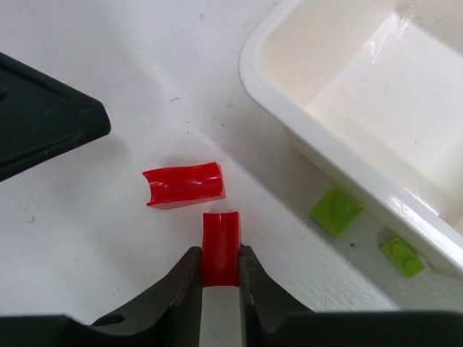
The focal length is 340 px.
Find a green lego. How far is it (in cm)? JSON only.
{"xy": [337, 209], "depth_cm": 13.9}
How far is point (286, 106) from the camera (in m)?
0.094
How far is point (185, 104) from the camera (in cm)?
16.9
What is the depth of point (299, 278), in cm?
14.9
